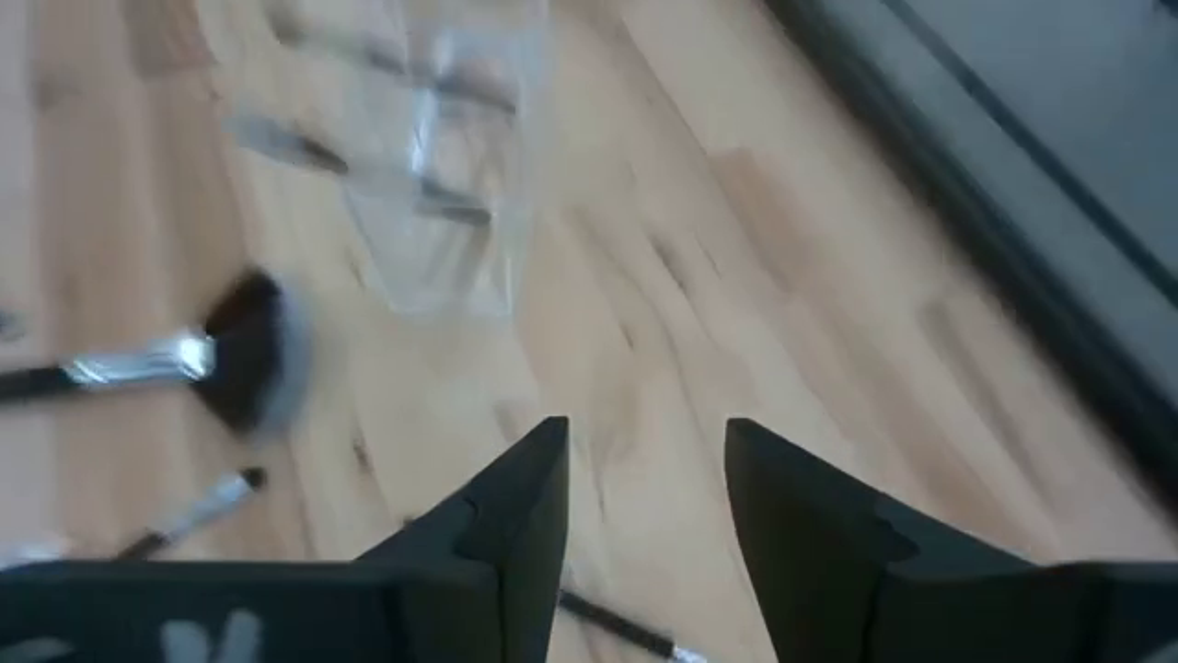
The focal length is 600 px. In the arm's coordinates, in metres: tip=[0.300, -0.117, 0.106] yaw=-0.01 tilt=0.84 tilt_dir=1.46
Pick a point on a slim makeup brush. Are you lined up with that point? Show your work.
Slim makeup brush: at (582, 608)
Going straight down, the gripper lands at: (580, 536)
Error right in the picture ≈ 0.001 m
Error up in the picture ≈ -0.024 m
Picture right, in the arm's axes = (cos(yaw), sin(yaw)) = (cos(-0.01), sin(-0.01)) = (1.000, -0.010)
Picture up, in the arm's axes = (-sin(yaw), cos(yaw)) = (0.010, 1.000)
Move = error right × picture right + error up × picture up = 0.001 × (1.000, -0.010) + (-0.024) × (0.010, 1.000) = (0.001, -0.024) m
Goal = tip + move = (0.300, -0.117) + (0.001, -0.024) = (0.301, -0.141) m
Length of the move = √(0.001² + (-0.024)²) = 0.024 m
Lined up (within 0.02 m)? 0.024 ≥ 0.02, so no
